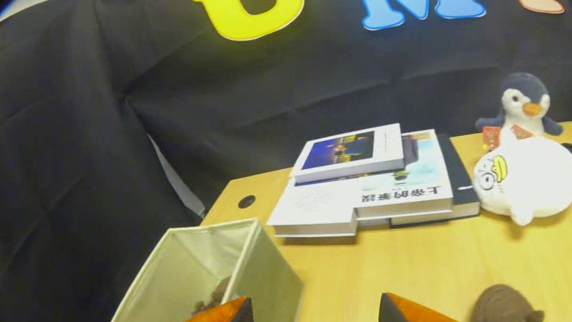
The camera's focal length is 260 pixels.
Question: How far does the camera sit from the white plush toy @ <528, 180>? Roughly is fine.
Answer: 0.26 m

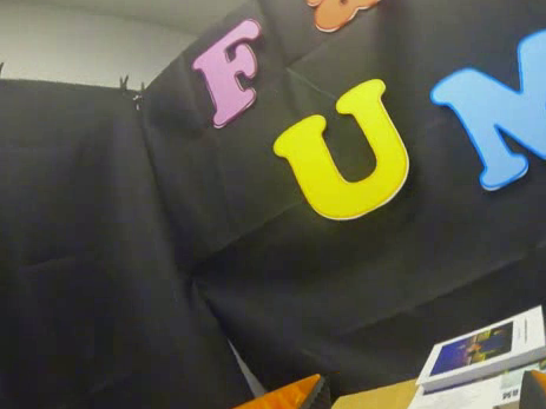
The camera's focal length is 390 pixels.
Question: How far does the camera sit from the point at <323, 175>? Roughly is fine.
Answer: 0.96 m

